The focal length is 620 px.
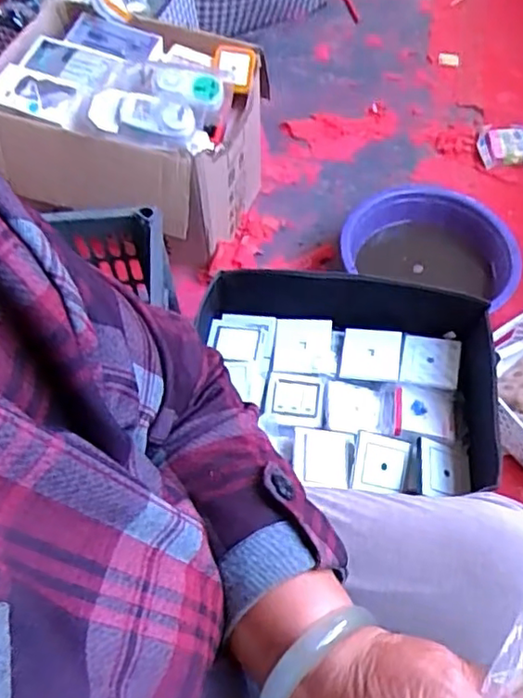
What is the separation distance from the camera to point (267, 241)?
1229mm

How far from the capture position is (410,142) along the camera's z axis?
137.2 centimetres

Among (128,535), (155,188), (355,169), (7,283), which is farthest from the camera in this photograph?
(355,169)

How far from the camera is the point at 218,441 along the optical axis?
35.8 centimetres

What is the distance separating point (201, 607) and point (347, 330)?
2.385 ft

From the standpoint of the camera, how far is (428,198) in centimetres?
113.1

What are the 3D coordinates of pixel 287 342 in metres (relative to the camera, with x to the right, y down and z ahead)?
(0.040, -0.008, 0.970)

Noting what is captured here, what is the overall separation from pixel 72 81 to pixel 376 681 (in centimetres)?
101.8

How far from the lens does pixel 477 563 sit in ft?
1.33

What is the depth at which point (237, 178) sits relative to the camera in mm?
1142

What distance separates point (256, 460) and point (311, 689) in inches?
5.10

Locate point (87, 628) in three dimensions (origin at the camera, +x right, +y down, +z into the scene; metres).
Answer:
(-0.068, 0.110, 0.237)

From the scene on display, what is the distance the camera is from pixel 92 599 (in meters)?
0.24

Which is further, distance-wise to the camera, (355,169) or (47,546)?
(355,169)

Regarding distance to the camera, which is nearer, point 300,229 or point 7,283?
point 7,283

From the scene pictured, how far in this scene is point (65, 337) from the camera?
0.24 meters

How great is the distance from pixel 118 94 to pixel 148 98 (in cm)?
5.1

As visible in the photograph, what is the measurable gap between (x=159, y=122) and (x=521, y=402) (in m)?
0.68

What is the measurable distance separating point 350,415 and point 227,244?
41.8 cm

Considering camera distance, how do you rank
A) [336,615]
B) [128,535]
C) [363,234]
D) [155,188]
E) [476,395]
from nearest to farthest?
[128,535] → [336,615] → [476,395] → [155,188] → [363,234]

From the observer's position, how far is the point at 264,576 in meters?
0.30

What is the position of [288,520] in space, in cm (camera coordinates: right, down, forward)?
(1.5, 9.1, 32.3)

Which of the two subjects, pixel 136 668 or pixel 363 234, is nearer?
pixel 136 668
